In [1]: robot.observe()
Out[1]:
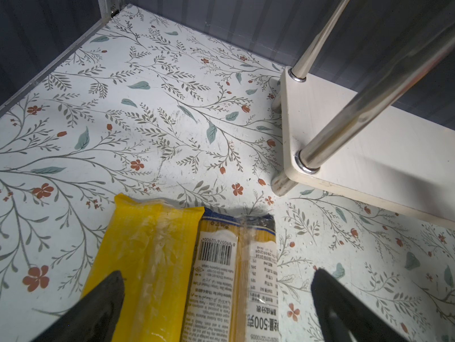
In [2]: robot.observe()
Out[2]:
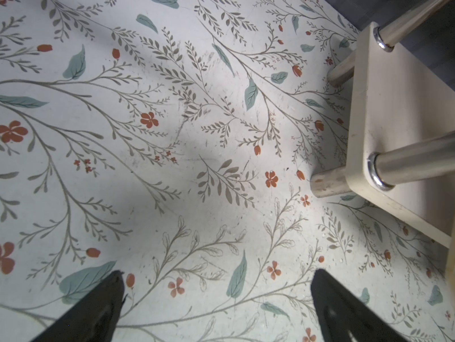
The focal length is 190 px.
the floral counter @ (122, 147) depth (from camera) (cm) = 14.9
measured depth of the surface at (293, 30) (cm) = 27.7
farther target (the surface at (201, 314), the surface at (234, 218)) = surface at (234, 218)
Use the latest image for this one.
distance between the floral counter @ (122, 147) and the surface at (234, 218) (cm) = 10.9
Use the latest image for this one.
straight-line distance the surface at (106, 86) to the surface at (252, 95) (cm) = 14.3
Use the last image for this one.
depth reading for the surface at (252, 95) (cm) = 21.7
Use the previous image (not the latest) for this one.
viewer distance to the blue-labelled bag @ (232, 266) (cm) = 18.1
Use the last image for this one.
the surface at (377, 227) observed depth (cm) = 24.5
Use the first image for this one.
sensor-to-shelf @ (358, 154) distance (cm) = 25.6
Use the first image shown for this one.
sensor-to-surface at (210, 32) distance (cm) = 45.9
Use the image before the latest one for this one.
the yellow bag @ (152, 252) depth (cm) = 16.2
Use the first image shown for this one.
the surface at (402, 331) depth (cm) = 22.7
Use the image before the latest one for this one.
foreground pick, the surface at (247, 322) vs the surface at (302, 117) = surface at (247, 322)
